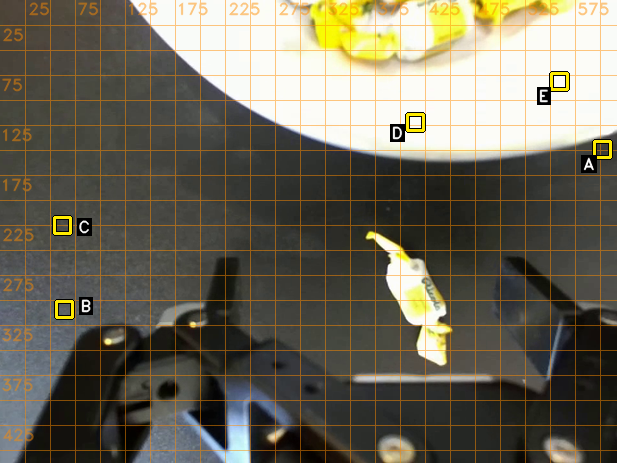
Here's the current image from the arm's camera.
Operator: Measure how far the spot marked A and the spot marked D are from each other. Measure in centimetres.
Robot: 10.3 cm
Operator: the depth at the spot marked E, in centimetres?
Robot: 11.6 cm
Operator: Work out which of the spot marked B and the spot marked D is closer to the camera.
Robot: the spot marked D
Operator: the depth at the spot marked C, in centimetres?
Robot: 18.8 cm
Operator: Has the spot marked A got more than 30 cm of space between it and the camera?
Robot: nope
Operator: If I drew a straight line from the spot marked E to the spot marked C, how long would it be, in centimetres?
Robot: 17.9 cm
